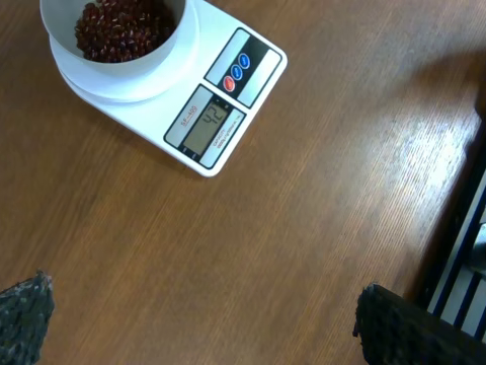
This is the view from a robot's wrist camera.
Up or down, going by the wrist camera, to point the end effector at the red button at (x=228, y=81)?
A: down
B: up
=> B
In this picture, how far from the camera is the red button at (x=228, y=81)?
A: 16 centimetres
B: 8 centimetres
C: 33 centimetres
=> C
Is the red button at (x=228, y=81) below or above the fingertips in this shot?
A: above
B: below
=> A
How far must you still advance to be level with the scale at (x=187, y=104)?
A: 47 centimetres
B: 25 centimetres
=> B
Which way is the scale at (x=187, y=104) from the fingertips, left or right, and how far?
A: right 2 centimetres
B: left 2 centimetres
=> B
